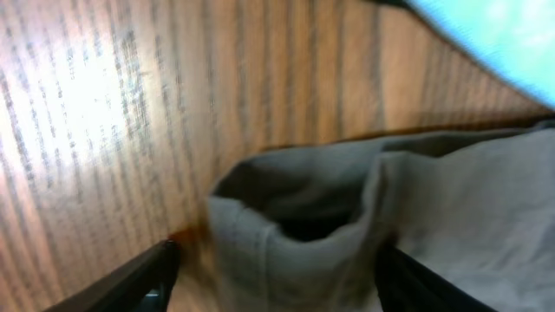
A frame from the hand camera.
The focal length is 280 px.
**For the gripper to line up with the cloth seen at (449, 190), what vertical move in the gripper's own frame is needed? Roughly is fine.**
3 cm up

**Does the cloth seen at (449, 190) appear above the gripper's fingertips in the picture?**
yes

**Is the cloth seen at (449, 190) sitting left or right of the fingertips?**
right

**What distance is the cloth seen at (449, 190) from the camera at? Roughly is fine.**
approx. 8 cm

